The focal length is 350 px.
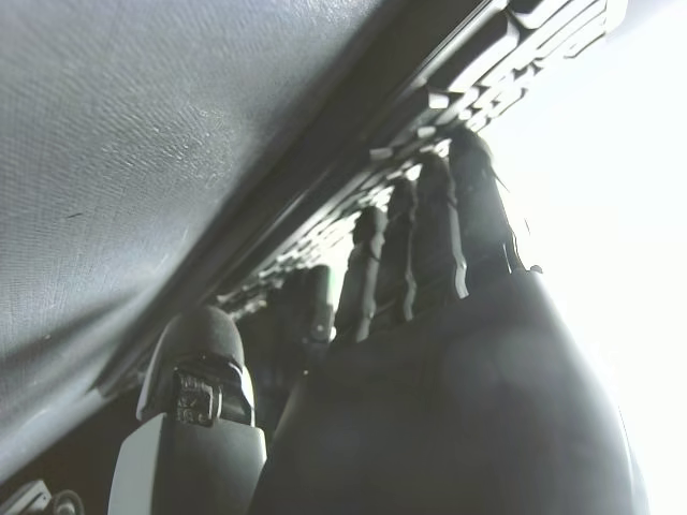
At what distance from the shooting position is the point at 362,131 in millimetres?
101

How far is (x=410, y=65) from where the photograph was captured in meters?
0.086

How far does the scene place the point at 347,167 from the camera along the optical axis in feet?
0.377

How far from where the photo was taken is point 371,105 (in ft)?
0.311

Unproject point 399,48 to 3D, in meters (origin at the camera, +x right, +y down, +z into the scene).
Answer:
(0.008, -0.055, 0.086)

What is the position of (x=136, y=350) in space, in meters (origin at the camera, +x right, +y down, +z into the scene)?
(-0.158, 0.052, 0.242)

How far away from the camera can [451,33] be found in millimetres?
80

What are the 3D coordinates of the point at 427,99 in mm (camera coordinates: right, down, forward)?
(16, -47, 95)

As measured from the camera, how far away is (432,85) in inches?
3.70

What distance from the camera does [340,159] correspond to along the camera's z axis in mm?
109

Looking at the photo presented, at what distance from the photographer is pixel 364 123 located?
9.8cm

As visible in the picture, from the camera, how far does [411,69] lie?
0.284ft
